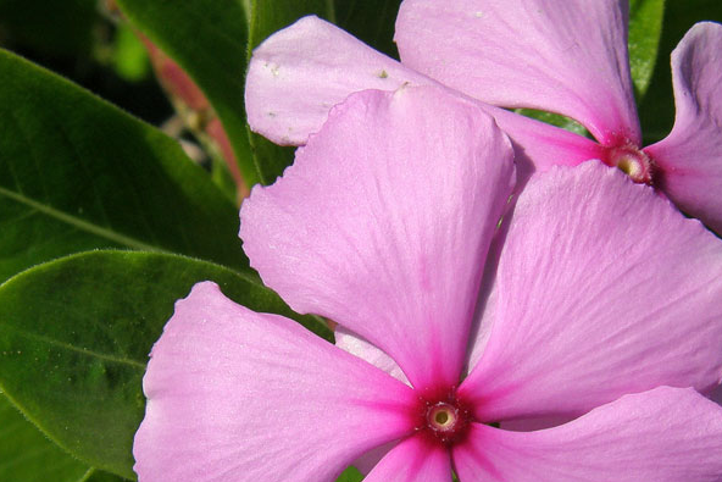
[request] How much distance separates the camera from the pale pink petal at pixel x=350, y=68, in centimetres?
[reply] 9.1
